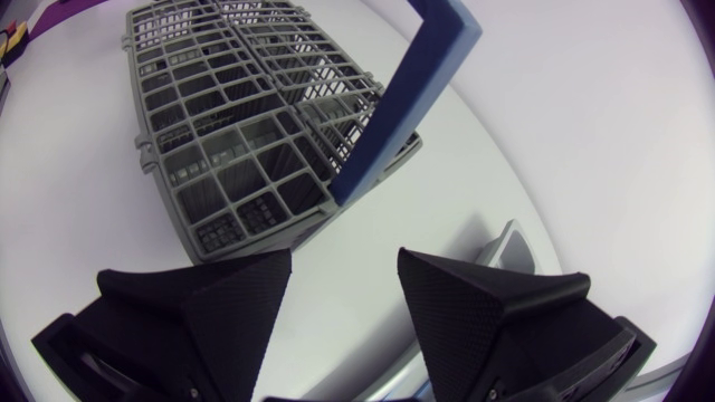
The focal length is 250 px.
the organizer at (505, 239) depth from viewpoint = 26.8 cm
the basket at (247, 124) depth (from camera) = 10.9 cm
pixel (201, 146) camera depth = 9.3 cm
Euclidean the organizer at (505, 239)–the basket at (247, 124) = 30.5 cm
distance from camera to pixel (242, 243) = 9.1 cm
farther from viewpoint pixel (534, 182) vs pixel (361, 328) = Pixel (534, 182)
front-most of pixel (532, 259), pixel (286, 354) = Pixel (286, 354)
